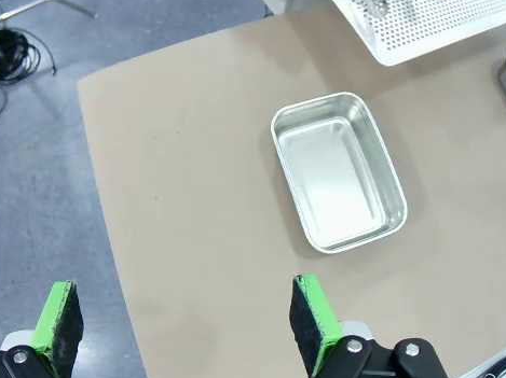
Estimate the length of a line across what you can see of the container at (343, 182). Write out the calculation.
Real size ≈ 19.2 cm
Opposite edges: (314, 99), (364, 243)
Apparent size = √((364 - 314)² + (243 - 99)²) = 152 px
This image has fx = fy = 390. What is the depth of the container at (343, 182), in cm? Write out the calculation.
Distance = focal length · real size / apparent size = 390 · 19.2 / 152 = 49.3 cm
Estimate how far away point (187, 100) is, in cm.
54.3
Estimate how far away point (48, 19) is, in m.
1.70
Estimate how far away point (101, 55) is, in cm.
160.0
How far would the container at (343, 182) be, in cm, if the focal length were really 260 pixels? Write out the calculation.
Distance = focal length · real size / apparent size = 260 · 19.2 / 152 = 32.8 cm
